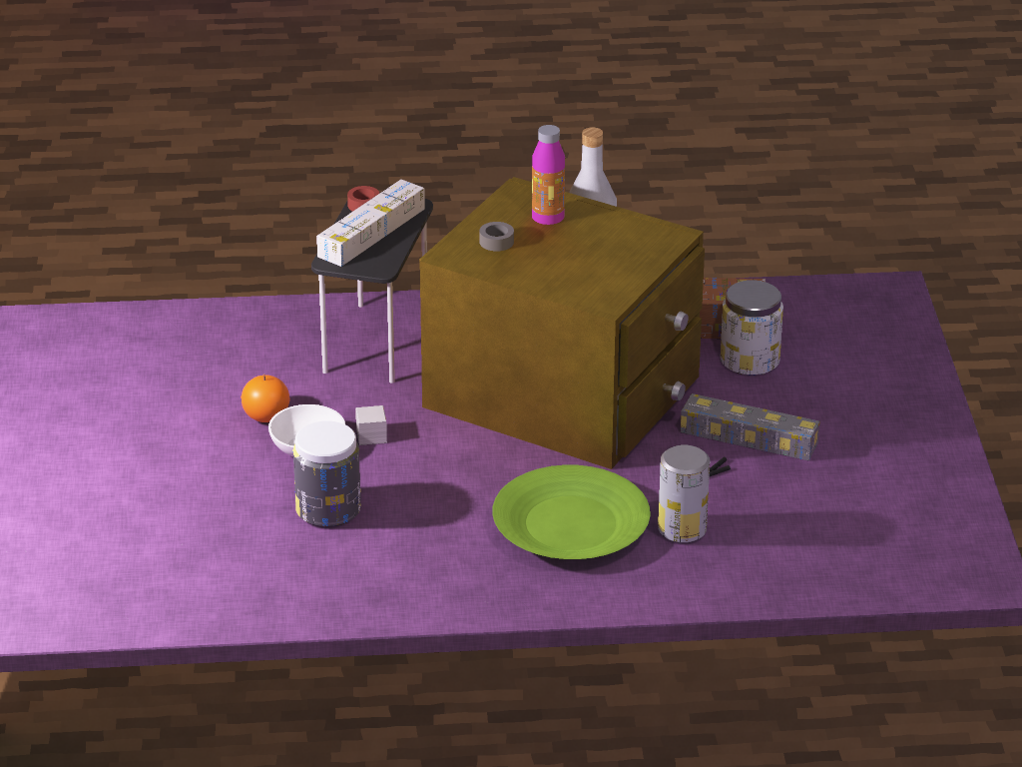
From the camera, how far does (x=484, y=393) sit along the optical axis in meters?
4.271

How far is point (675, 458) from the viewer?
403.3 cm

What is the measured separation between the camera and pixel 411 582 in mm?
4008

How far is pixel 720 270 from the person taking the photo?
6.233m

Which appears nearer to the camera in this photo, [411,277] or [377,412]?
[377,412]

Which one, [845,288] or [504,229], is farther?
[845,288]

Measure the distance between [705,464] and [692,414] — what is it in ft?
0.834

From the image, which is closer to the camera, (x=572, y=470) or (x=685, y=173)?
(x=572, y=470)

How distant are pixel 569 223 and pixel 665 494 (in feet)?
1.532

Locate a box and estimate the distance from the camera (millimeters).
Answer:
(750, 426), 4243 millimeters

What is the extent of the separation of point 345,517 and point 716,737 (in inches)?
45.49

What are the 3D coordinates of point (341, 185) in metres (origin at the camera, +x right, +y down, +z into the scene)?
(-0.365, -0.428, 6.514)

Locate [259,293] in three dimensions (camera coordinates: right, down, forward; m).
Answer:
(-0.512, -0.184, 6.156)

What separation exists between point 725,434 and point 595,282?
30.1 cm

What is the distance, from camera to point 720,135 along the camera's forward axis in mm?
6697

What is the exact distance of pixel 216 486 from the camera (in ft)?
13.730

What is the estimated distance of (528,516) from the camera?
4.122 metres

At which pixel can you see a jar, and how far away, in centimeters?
(752, 328), 436.1 centimeters

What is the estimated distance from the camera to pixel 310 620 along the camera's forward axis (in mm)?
3941
